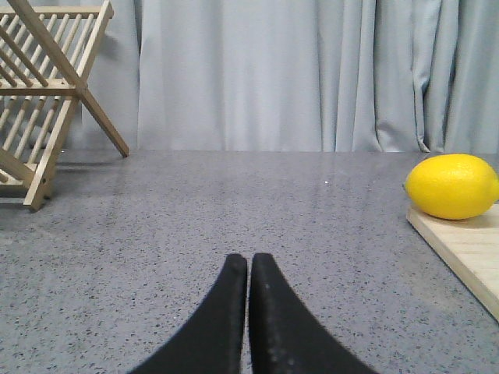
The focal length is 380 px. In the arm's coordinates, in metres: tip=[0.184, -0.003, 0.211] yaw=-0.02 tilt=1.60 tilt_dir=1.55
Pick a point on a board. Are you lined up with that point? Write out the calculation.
Board: pixel (466, 243)
Going straight down, the gripper lands: below the picture
Offset right in the picture ≈ 0.195 m
Offset up in the picture ≈ 0.205 m
Picture right, in the arm's axes = (cos(yaw), sin(yaw)) = (cos(-0.02), sin(-0.02)) = (1.000, -0.020)
Picture up, in the arm's axes = (-sin(yaw), cos(yaw)) = (0.020, 1.000)
Move = offset right · picture right + offset up · picture up = 0.195 · (1.000, -0.020) + 0.205 · (0.020, 1.000) = (0.199, 0.201) m
New position = tip + move = (0.184, -0.003) + (0.199, 0.201) = (0.383, 0.198) m
Length of the move = √(0.199² + 0.201²) = 0.283 m
Lined up (within 0.02 m)? 0.283 ≥ 0.02, so no
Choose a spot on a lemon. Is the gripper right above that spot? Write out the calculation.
Lemon: pixel (449, 186)
Going straight down, the gripper lands: below the picture
Offset right in the picture ≈ 0.193 m
Offset up in the picture ≈ 0.243 m
Picture right, in the arm's axes = (cos(yaw), sin(yaw)) = (cos(-0.02), sin(-0.02)) = (1.000, -0.020)
Picture up, in the arm's axes = (-sin(yaw), cos(yaw)) = (0.020, 1.000)
Move = offset right · picture right + offset up · picture up = 0.193 · (1.000, -0.020) + 0.243 · (0.020, 1.000) = (0.198, 0.239) m
New position = tip + move = (0.184, -0.003) + (0.198, 0.239) = (0.382, 0.236) m
Length of the move = √(0.198² + 0.239²) = 0.310 m
Lined up (within 0.02 m)? 0.310 ≥ 0.02, so no
